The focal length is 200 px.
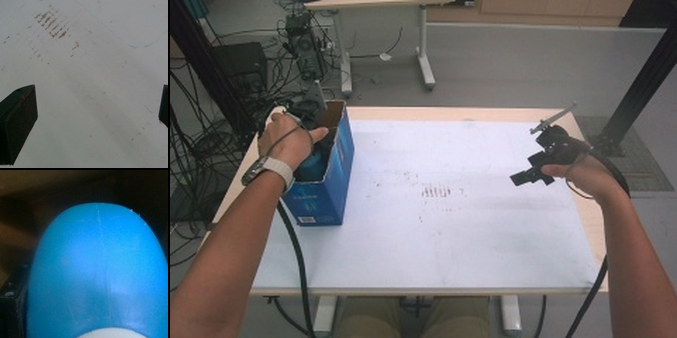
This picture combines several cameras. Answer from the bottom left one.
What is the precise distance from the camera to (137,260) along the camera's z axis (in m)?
0.07

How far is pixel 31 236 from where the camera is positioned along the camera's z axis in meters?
0.20

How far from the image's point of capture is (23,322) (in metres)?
0.07

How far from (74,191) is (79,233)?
0.16 m

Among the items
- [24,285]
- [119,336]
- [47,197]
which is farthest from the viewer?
[47,197]

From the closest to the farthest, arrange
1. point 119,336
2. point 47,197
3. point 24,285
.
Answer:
point 119,336 < point 24,285 < point 47,197

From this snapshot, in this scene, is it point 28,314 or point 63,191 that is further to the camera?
point 63,191

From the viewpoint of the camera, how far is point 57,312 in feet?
0.22

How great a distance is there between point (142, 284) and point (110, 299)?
13 millimetres

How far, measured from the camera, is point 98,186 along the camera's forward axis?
0.22 metres

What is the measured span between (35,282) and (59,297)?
1.3 cm

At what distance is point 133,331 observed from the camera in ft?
0.21

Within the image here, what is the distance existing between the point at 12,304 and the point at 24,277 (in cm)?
1.8

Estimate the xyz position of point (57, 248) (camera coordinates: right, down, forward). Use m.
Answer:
(-0.010, -0.002, 0.075)

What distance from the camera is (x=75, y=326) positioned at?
65mm

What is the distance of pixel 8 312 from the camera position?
0.229 feet

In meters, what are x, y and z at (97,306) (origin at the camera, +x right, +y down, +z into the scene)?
(0.004, 0.017, 0.066)

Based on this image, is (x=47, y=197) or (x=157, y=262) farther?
(x=47, y=197)

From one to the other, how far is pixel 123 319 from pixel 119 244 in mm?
26

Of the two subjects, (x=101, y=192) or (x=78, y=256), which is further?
(x=101, y=192)

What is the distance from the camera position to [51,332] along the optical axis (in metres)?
0.07

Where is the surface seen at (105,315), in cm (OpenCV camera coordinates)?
(0.7, 2.0, 6.5)

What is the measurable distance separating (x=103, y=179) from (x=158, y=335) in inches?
7.11
